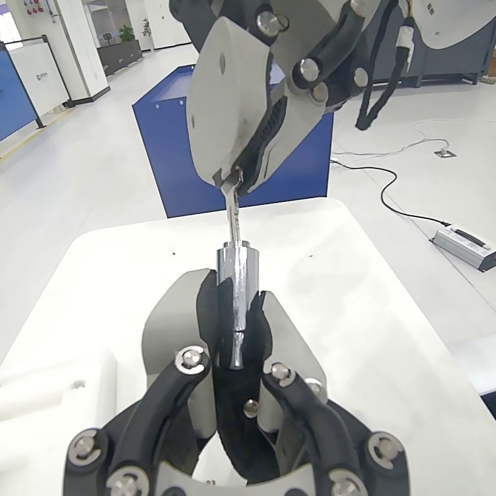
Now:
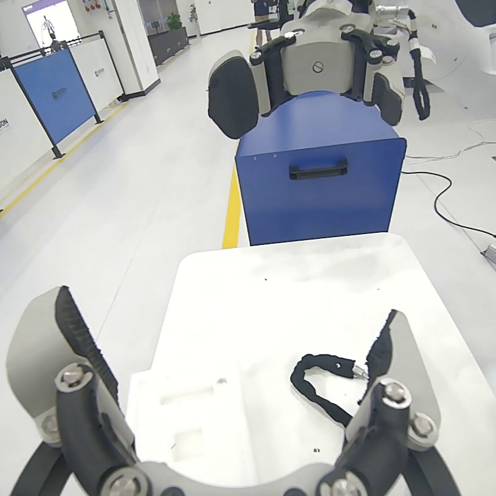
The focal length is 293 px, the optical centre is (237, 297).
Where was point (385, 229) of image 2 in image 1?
[322, 194]
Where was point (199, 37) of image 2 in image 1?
[153, 51]
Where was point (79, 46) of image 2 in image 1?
[19, 48]
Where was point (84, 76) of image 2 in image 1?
[24, 79]
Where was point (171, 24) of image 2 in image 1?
[123, 36]
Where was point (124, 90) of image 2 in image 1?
[70, 96]
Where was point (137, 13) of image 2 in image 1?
[84, 20]
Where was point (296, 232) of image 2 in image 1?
[219, 203]
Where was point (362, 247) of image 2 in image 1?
[293, 213]
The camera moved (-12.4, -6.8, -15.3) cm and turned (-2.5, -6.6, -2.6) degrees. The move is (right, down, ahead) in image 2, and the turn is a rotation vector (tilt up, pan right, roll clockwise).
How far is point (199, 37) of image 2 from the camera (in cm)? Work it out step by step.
Same point in image 1: (153, 51)
Lens distortion: too large to triangulate
Estimated depth ≈ 622.7 cm
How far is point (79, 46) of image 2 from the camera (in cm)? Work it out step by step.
Same point in image 1: (19, 48)
Lens distortion: too large to triangulate
Estimated depth ≈ 420.4 cm
